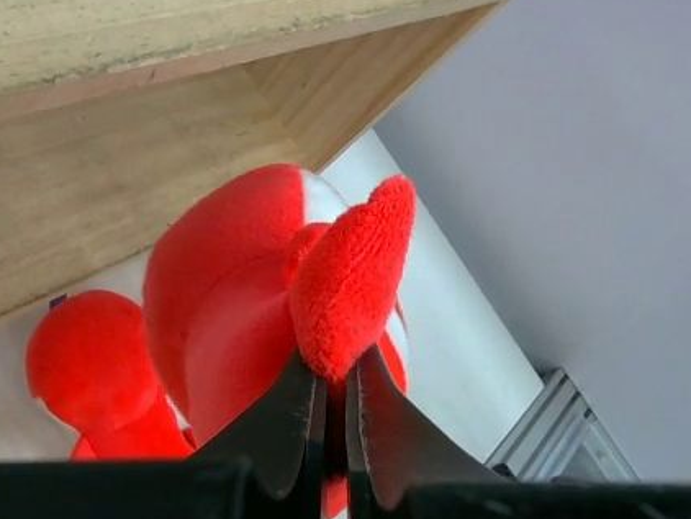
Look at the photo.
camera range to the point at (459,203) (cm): 92.2
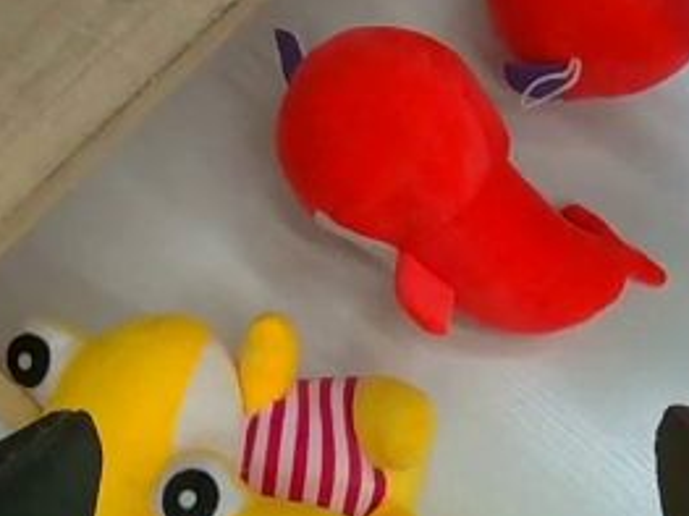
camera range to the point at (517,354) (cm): 53.6
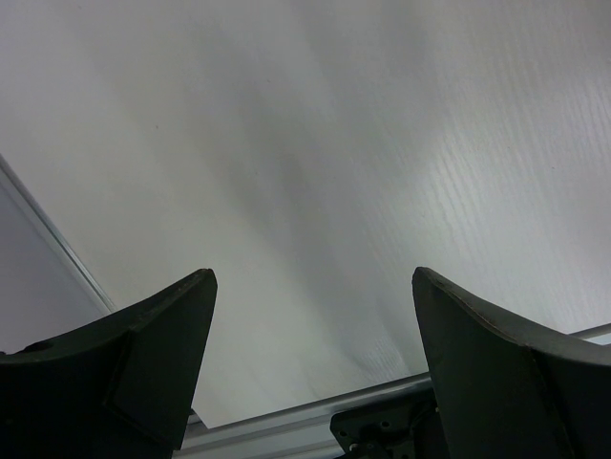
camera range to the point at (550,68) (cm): 20.4
